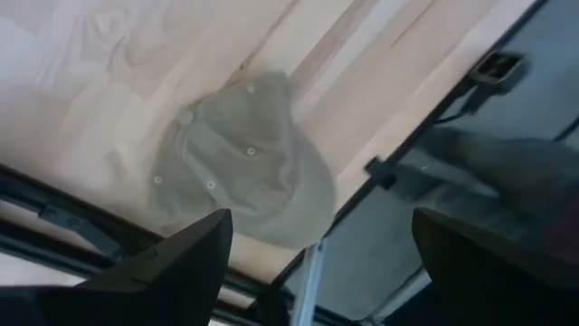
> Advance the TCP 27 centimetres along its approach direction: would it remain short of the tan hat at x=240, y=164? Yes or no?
no
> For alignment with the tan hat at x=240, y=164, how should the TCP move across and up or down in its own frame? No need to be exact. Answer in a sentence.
The alignment correction needed for the tan hat at x=240, y=164 in the end effector's frame is 6 centimetres to the left and 4 centimetres down.
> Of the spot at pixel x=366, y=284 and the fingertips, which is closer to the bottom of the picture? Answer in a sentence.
The spot at pixel x=366, y=284 is closer to the bottom edge than the fingertips.
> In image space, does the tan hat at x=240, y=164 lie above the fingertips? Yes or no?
Yes.
